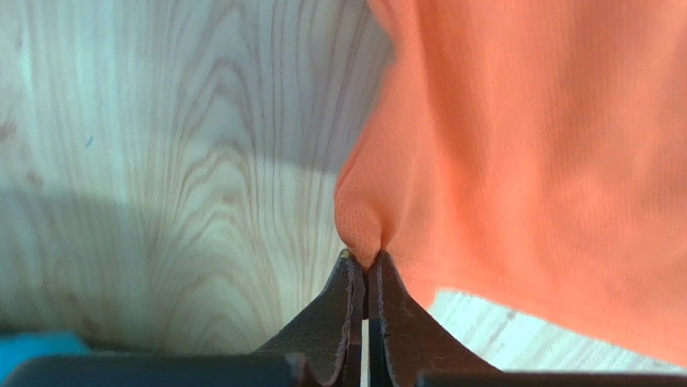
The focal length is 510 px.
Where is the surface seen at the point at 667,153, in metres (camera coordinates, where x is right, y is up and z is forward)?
(0.103, 0.013, 0.155)

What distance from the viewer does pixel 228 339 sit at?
25.4 cm

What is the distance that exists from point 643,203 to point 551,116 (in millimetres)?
49

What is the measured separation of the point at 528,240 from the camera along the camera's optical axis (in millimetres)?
184

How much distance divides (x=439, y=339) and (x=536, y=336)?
16.7 centimetres

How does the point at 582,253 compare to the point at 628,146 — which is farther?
the point at 582,253

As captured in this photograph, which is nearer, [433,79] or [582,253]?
[433,79]

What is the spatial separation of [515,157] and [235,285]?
13.1 centimetres

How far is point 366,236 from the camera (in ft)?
0.46

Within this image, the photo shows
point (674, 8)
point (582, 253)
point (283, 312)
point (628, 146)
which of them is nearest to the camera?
point (674, 8)

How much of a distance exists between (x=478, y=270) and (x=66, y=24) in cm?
16.2

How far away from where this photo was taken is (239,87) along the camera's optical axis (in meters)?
0.16

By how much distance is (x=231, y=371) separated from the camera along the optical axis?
0.03 m

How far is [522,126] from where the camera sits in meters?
0.15

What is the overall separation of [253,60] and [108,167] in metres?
0.07

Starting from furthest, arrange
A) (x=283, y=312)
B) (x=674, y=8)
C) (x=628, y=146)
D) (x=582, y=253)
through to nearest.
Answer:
(x=283, y=312) → (x=582, y=253) → (x=628, y=146) → (x=674, y=8)

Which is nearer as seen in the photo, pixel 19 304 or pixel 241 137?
pixel 241 137

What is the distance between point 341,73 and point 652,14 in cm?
8.6

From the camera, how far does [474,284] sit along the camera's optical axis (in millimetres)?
202

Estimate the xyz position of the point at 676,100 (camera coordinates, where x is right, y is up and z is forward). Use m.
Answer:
(0.099, 0.028, 0.145)

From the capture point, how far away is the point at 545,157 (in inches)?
6.36

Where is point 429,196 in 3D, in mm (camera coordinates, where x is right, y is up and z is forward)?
(28, -1, 166)

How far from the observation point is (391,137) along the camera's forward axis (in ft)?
0.47
